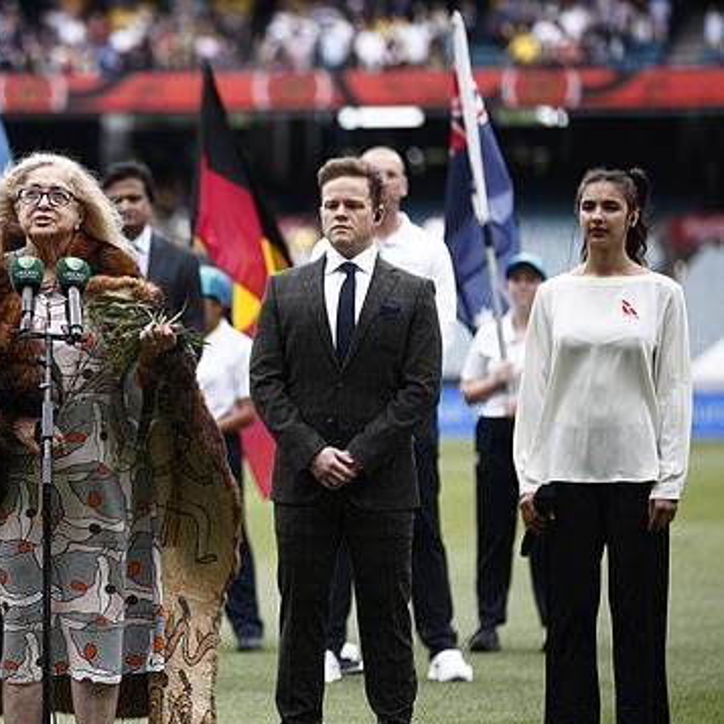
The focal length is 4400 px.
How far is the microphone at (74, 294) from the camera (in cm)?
1312.5
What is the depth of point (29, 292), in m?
13.062
